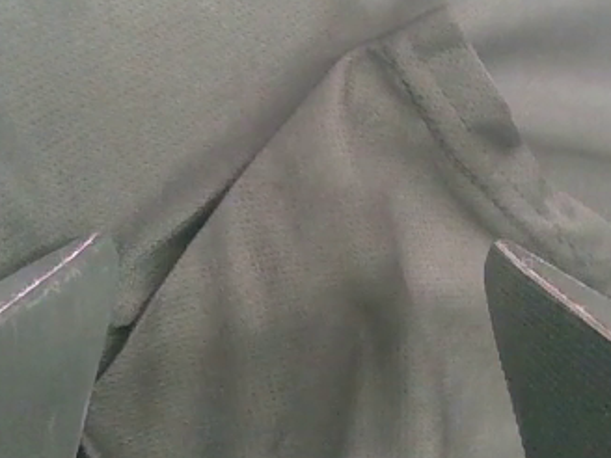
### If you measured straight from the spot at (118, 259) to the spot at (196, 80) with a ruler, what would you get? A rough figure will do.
4 centimeters.

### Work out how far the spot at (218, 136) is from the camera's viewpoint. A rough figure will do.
17 centimeters.

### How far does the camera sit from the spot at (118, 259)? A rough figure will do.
15 centimeters.

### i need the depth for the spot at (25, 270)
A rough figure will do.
12 centimeters.

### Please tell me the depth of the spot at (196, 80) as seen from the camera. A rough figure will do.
16 centimeters.

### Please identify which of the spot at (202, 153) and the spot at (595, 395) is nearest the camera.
The spot at (595, 395).

